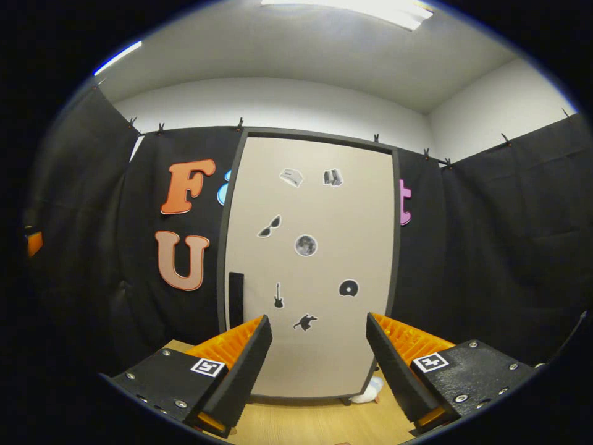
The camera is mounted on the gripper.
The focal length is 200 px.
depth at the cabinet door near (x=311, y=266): 364 mm.
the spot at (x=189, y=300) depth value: 837 mm.
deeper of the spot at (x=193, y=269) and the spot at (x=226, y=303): The spot at (x=193, y=269).
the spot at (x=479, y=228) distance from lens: 721 mm.
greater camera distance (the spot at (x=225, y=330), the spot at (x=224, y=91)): The spot at (x=224, y=91).
